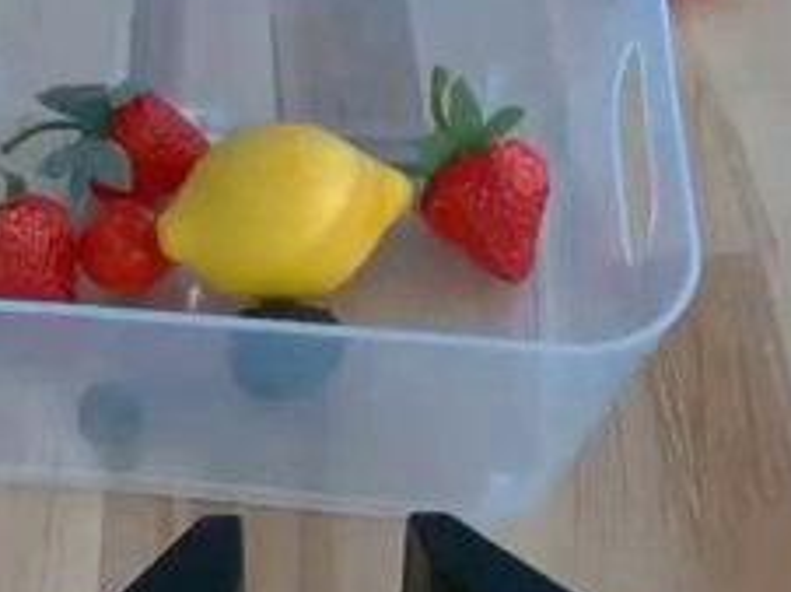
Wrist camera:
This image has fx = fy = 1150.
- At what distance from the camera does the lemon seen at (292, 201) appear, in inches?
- about 10.6in
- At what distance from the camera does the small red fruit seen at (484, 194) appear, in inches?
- about 11.2in
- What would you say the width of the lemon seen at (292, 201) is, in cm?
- about 4.6cm
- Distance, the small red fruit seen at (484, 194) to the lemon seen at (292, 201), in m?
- about 0.051m
